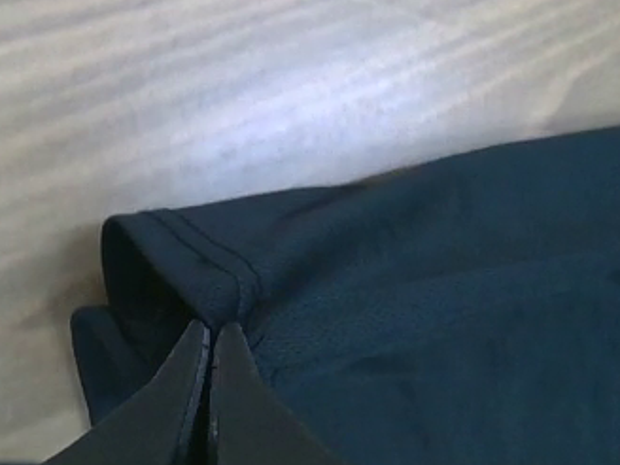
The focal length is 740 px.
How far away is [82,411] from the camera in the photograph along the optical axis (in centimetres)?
20.6

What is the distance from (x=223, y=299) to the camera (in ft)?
0.650

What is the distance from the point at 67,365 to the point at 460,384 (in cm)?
13.3

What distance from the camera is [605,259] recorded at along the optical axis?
275 mm

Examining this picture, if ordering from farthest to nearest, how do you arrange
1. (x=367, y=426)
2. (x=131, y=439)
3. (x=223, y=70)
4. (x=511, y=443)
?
(x=511, y=443)
(x=367, y=426)
(x=223, y=70)
(x=131, y=439)

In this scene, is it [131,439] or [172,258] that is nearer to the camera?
[131,439]

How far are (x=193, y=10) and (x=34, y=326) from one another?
103 millimetres

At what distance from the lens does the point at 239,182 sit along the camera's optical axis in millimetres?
224

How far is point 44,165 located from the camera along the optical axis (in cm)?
20.1

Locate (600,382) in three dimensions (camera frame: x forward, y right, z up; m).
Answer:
(0.282, 0.107, -0.056)

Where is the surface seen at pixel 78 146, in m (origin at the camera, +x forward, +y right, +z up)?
(0.205, -0.066, 0.024)

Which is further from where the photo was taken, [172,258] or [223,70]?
[223,70]

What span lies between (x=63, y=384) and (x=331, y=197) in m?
0.098

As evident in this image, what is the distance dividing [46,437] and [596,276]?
199 millimetres

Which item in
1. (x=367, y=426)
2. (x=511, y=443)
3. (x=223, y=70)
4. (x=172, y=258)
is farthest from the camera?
(x=511, y=443)

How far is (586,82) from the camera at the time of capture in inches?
10.97

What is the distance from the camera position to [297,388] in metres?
0.232

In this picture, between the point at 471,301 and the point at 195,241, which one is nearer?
the point at 195,241

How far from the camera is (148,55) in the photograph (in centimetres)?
21.2

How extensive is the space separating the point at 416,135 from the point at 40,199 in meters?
0.122

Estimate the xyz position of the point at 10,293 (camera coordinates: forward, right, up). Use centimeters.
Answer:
(19.8, -8.3, -1.7)

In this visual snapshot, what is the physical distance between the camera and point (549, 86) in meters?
0.271

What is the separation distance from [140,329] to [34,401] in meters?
0.037
